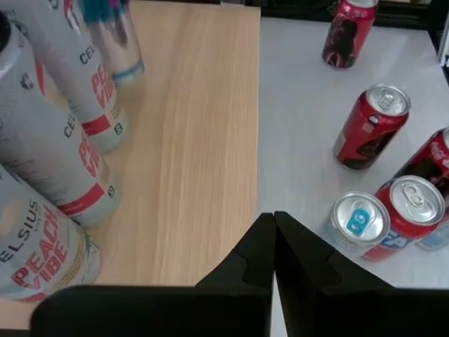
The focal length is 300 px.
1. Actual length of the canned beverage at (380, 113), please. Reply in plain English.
I make the canned beverage at (380, 113) about 12.5 cm.
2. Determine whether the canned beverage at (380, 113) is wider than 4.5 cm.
Yes
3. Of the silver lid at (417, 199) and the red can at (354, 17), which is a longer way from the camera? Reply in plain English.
That would be the red can.
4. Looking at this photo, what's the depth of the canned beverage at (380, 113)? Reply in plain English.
35.8 cm, roughly.
